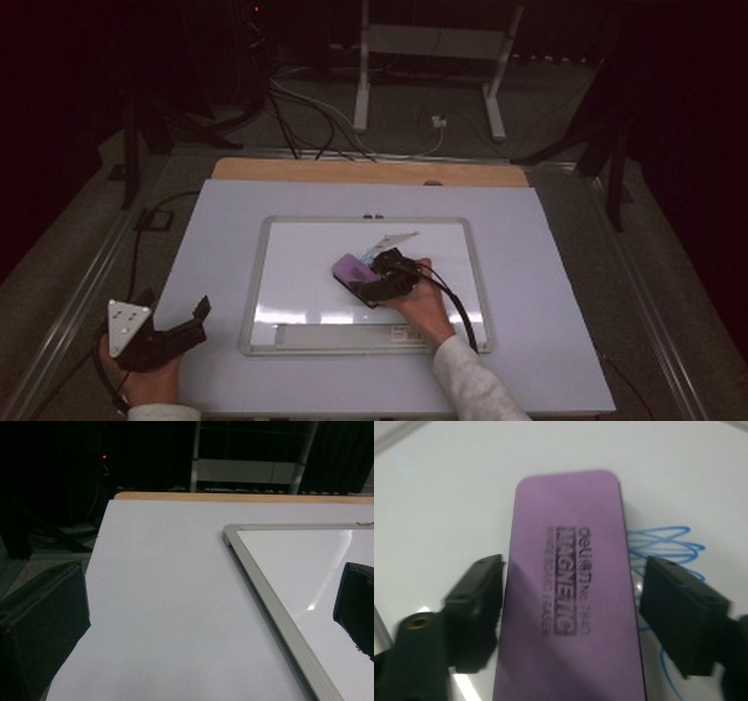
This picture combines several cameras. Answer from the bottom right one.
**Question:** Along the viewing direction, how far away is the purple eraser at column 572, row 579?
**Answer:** 0.092 m.

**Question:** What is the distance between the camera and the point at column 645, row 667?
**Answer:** 0.111 m.

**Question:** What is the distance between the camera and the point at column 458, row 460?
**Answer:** 0.184 m.

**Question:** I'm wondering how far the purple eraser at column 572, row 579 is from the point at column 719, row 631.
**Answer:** 0.046 m.

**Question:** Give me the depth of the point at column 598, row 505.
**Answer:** 0.108 m.

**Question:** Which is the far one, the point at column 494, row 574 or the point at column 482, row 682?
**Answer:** The point at column 482, row 682.

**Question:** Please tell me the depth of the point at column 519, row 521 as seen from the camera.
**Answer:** 0.106 m.

